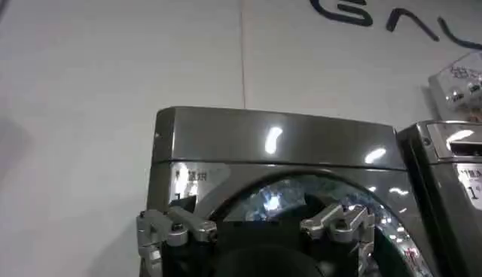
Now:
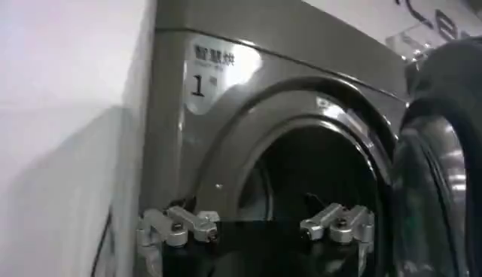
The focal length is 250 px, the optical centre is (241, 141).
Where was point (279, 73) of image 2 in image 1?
[249, 176]
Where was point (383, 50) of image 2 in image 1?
[365, 128]
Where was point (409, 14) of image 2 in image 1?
[455, 45]
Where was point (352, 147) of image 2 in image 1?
hidden
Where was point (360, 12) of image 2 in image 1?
[391, 60]
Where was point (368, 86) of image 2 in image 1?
[347, 166]
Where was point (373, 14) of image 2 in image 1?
[408, 58]
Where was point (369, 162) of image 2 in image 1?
hidden
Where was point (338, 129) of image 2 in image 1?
hidden
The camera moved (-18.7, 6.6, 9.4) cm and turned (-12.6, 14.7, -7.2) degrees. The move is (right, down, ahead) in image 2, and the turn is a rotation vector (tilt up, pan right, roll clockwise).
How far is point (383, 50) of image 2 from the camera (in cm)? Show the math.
Match in image 1: (365, 128)
Lens distortion: small
Corrected for the turn = (365, 128) rotated by (12.6, -14.7, 7.2) degrees = (299, 86)
Disparity in x = 299 - 383 = -84 px
Pixels from centre = 299 - 241 = 58 px
Depth = (focal length * move right - pixels from centre * move ahead) / disparity = (250 * (-18.7) - 58 * 9.4) / (-84) = (-4675 - 545.2) / (-84) = -5220.2 / (-84) = 62.1 cm
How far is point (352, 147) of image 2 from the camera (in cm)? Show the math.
Match in image 1: hidden, so can't triangulate
Estimated depth ~ 53.6 cm
